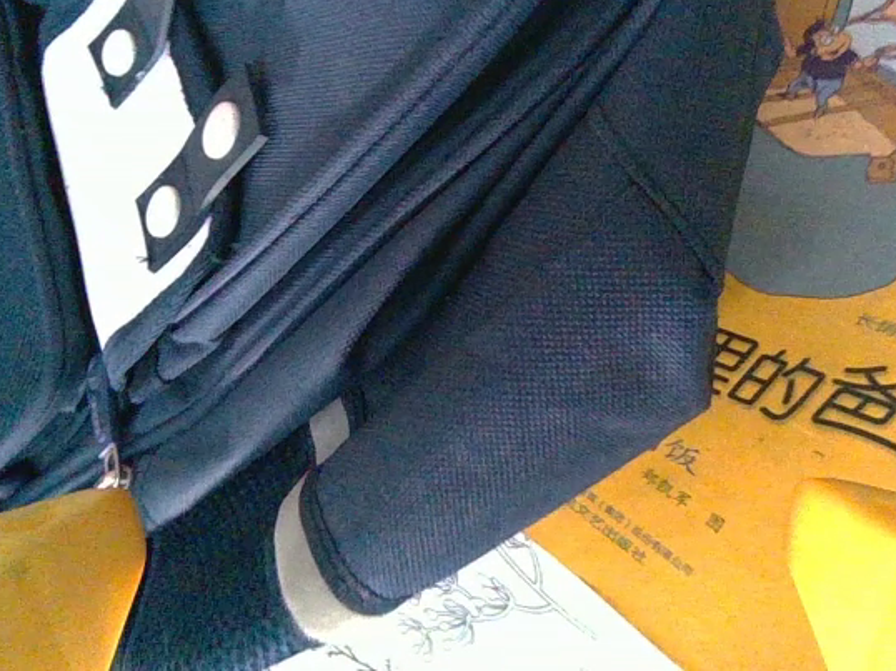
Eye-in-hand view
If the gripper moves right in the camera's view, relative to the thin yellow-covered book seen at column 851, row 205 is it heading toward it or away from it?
Toward it.
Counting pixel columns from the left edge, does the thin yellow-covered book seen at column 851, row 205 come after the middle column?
Yes.
